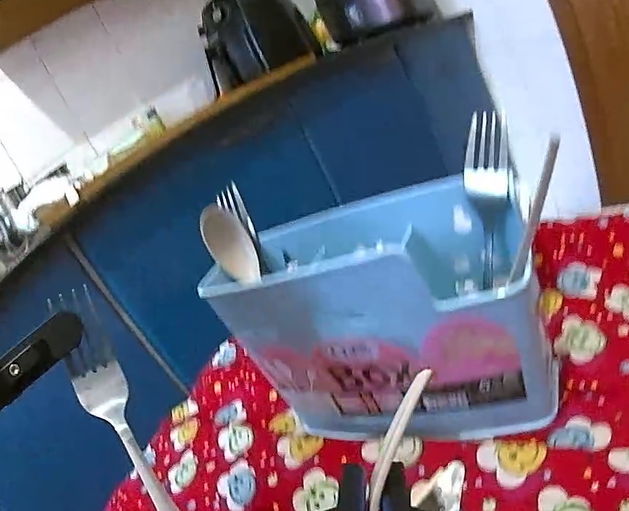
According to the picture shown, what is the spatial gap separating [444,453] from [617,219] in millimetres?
271

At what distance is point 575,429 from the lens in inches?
8.38

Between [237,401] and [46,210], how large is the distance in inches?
16.28

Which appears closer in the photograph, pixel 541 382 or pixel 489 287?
pixel 541 382

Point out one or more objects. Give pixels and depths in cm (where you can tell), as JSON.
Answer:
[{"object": "metal utensil", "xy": [443, 491], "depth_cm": 21.0}, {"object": "light blue utensil box", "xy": [388, 324], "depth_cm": 22.0}, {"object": "white fork", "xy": [404, 418]}]

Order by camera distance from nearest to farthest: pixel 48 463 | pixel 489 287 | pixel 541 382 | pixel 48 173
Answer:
pixel 541 382 → pixel 489 287 → pixel 48 463 → pixel 48 173

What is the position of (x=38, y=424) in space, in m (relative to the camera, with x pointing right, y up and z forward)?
(-0.432, -0.224, 0.553)

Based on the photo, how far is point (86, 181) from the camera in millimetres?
624

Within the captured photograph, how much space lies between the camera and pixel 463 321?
20.6cm

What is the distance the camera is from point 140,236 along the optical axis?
26.54 inches

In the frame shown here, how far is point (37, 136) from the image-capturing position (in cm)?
97.3

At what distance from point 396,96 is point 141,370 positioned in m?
0.824

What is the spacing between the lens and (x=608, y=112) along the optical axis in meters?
1.059

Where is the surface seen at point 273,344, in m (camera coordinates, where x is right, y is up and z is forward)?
(-0.025, -0.054, 0.268)

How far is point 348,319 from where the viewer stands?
22.6 cm

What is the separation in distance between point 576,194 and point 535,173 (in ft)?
0.517

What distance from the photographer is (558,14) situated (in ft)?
3.263
